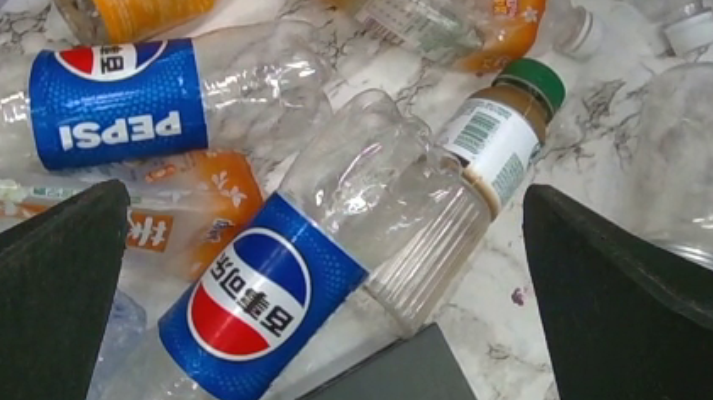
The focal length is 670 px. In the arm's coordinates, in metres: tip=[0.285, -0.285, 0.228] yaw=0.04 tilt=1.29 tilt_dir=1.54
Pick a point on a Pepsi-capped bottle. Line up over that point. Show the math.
Pepsi-capped bottle: pixel (231, 88)
Going straight down, the gripper lands at: (256, 287)
Gap right in the picture: about -0.015 m
Gap up in the picture: about 0.097 m
Picture right, in the arm's axes = (cos(yaw), sin(yaw)) = (cos(0.04), sin(0.04)) = (0.999, 0.040)
Picture up, in the arm's axes = (-sin(yaw), cos(yaw)) = (-0.040, 0.999)
Move = gap right * picture right + gap up * picture up = -0.015 * (0.999, 0.040) + 0.097 * (-0.040, 0.999) = (-0.019, 0.096) m
New position = tip + move = (0.285, -0.285) + (-0.019, 0.096) = (0.266, -0.189) m
Distance to move = sqrt((-0.019)^2 + 0.096^2) = 0.098 m
Lined up already (within 0.02 m)? 0.098 >= 0.02, so no
